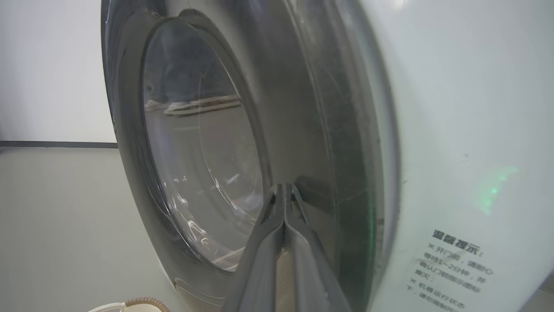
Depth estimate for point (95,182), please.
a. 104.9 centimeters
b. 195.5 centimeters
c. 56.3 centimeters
a.
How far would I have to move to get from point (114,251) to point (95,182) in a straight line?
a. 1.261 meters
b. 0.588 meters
b.
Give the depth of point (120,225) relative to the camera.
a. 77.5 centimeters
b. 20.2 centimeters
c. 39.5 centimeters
a.
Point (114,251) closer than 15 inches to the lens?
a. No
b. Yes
a.
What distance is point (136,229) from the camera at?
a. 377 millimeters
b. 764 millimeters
b.
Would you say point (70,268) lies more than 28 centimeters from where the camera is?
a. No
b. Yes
b.
